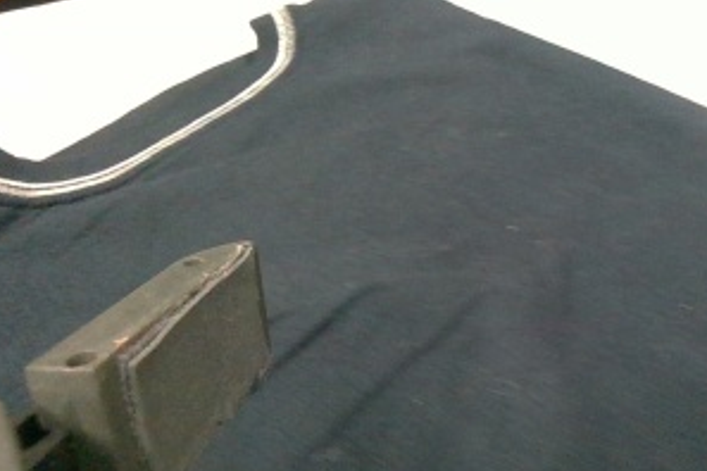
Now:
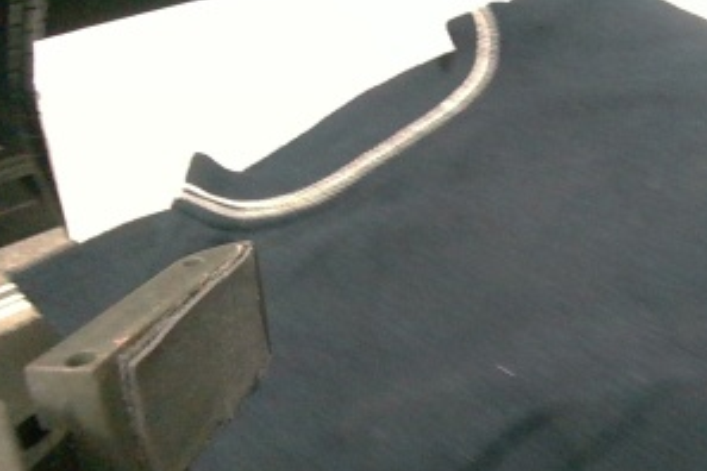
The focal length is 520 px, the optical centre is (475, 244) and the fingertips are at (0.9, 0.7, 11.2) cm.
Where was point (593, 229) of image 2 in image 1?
[348, 185]
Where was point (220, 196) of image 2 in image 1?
[11, 179]
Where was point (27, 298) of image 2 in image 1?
out of view
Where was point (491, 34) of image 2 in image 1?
[288, 32]
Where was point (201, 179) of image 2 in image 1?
out of view
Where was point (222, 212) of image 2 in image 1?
[12, 193]
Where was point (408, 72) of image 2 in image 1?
[213, 69]
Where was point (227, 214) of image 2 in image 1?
[18, 194]
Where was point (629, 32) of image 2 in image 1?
[410, 26]
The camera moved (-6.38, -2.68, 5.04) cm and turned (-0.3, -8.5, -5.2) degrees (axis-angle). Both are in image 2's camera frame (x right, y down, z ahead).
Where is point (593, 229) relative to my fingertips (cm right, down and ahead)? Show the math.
In image 1: (348, 185)
Lens distortion: small
Corrected for the turn = (348, 185) rotated by (0.3, 8.5, 5.2) degrees = (433, 176)
Shift in x = 433 − 593 = -160 px
Pixels from centre = 433 − 475 = -42 px
Depth = (focal length × move right − pixels from centre × move ahead) ÷ shift = (520 × (-6.38) − (-42) × 5.04) ÷ (-160) = (-3317.6 − (-211.68)) ÷ (-160) = -3105.92 ÷ (-160) = 19.4 cm
Right of the camera = (x − centre x) × depth ÷ focal length = (593 − 475) × 19.4 ÷ 520 = 4.4 cm
Down from the camera = (y − centre y) × depth ÷ focal length = (229 − 244) × 19.4 ÷ 520 = -0.6 cm
From the fingertips = (right, down, depth) − fingertips = (4.4, -0.6, 19.4) − (0.9, 0.7, 11.2) = (3.5, -1.3, 8.2) cm
Is that point where the fingertips would close? no
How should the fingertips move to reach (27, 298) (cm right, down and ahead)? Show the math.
In image 1: out of view, so can't triangulate
Estimated depth ≈ 17.3 cm
Right of the camera ≈ -15.1 cm
Down from the camera ≈ 1.8 cm
From the fingertips = (right, down, depth) − fingertips = (-15.1, 1.8, 17.3) − (0.9, 0.7, 11.2) = (-16.0, 1.1, 6.1) cm
Is that point where the fingertips would close? no
